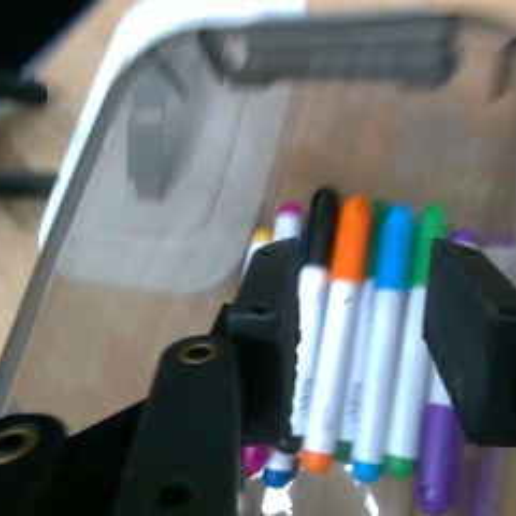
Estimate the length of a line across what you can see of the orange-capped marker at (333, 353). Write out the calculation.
Physical size ~ 13.7 cm
Opposite edges: (315, 472), (359, 196)
Apparent size = sqrt((359 - 315)**2 + (472 - 196)**2) = 279 px
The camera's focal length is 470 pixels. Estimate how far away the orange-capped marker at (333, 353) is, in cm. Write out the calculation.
Depth = focal length * physical size / apparent size = 470 * 13.7 / 279 = 23.1 cm
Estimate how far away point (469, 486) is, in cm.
21.7
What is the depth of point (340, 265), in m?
0.236
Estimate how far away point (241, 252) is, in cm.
28.5
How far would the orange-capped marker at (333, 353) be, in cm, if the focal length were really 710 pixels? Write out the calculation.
Depth = focal length * physical size / apparent size = 710 * 13.7 / 279 = 34.9 cm
